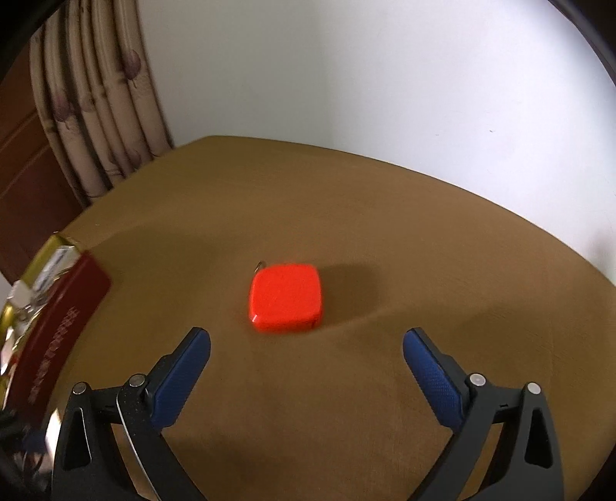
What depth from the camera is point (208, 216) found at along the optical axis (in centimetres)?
24.9

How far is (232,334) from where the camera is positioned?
0.150m

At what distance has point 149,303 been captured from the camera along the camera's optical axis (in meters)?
0.174

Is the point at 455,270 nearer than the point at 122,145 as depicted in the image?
Yes

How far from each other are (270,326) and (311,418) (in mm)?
61

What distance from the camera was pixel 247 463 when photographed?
92 millimetres

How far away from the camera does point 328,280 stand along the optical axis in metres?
0.172

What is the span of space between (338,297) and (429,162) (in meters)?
0.251

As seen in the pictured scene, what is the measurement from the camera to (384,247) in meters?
0.188

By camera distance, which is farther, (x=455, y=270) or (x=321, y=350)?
(x=455, y=270)

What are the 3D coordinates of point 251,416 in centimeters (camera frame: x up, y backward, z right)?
(-8.6, -11.2, -3.0)

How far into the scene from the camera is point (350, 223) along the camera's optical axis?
0.698 feet

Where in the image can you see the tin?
[58,308]

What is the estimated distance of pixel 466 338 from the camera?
125mm

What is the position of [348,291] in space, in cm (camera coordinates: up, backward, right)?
(-2.0, -16.3, 3.1)

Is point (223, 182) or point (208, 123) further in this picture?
point (208, 123)

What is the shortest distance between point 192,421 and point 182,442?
1.7 cm

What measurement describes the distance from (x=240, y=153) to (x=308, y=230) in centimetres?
26.0

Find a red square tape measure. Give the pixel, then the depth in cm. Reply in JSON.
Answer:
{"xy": [286, 298], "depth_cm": 14.7}
